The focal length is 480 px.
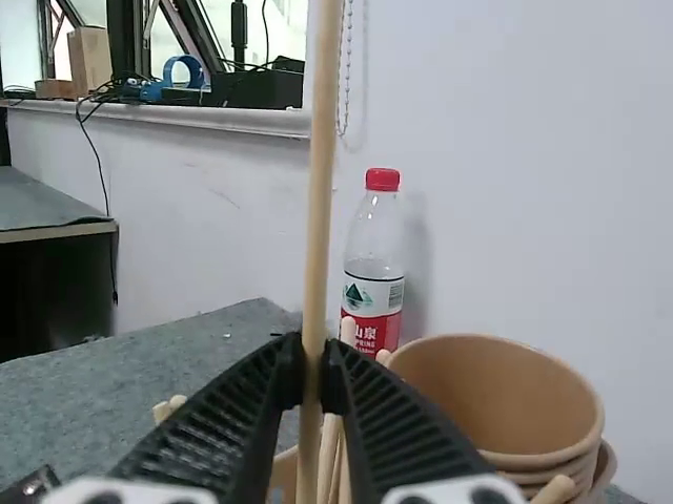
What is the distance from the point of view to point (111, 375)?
0.481m

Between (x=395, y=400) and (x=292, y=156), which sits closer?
(x=395, y=400)

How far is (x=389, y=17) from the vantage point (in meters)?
0.467

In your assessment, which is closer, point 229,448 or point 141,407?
point 229,448

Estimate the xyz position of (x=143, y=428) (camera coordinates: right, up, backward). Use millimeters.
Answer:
(-161, -155, -411)

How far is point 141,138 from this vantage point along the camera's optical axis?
914 mm

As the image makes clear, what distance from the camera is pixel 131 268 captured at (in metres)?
1.029

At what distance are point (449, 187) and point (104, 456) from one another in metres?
0.370

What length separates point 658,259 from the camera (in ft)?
1.097

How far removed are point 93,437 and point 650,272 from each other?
1.480 ft

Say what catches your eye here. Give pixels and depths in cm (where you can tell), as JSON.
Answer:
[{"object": "blue ring", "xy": [187, 71]}, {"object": "dark desk", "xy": [42, 210], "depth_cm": 115.0}, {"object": "white window sill", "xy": [158, 113]}, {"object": "cardboard box", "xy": [89, 58], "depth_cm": 130.7}, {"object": "plain white wall", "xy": [505, 126], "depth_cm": 39.9}, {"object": "bead chain", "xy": [347, 63]}]

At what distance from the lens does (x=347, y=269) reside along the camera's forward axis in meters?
0.455

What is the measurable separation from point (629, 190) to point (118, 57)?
41.54 inches

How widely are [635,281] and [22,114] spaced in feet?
5.569

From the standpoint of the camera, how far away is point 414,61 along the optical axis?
45.3 centimetres

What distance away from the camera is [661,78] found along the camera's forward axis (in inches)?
12.48

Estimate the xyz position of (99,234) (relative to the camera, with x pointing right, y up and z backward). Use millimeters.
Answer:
(-539, 30, -1113)

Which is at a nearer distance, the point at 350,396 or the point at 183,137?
the point at 350,396
